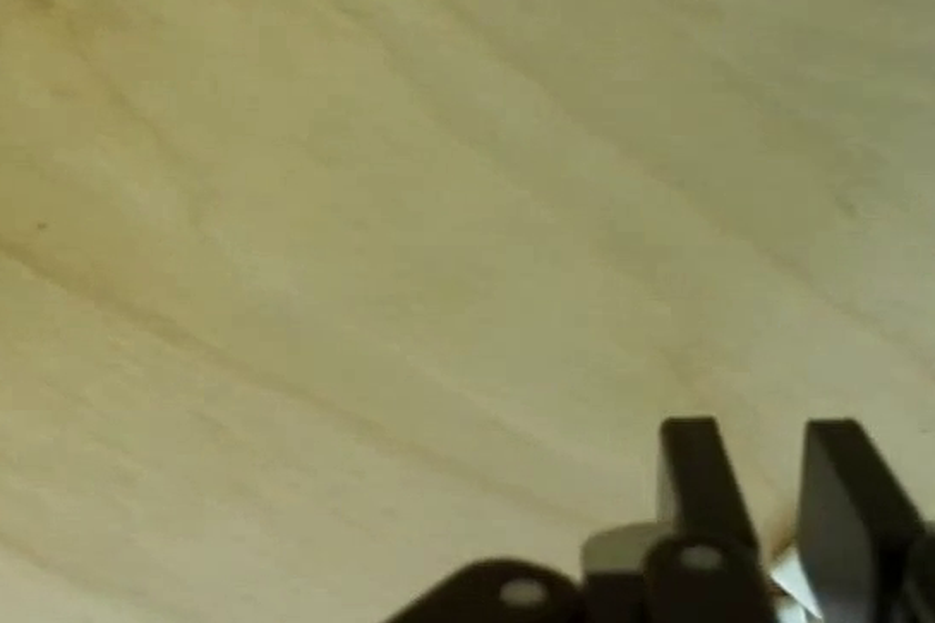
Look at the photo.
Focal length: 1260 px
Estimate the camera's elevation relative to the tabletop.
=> The camera is at 0.196 metres.
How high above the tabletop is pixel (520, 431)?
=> Its height is 0.000 metres.
